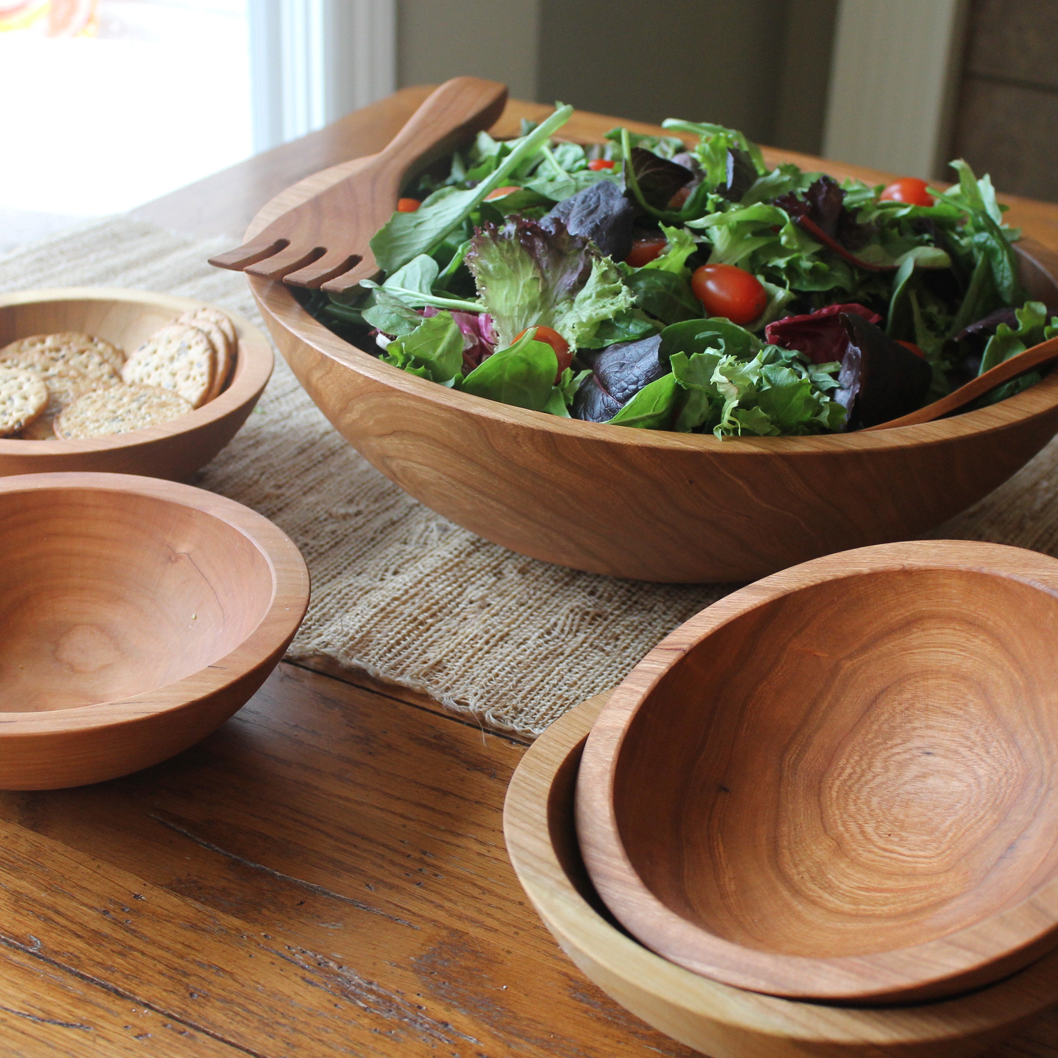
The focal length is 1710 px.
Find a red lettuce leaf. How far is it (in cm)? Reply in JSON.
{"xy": [817, 332], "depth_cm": 72.6}
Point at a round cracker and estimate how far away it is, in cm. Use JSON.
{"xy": [119, 412], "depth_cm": 76.8}
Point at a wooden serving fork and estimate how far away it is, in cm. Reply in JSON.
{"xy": [366, 196], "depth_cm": 85.4}
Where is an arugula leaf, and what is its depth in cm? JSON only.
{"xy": [453, 203], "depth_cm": 80.9}
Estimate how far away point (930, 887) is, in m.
0.562
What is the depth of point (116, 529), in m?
0.683
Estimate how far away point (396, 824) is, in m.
0.623
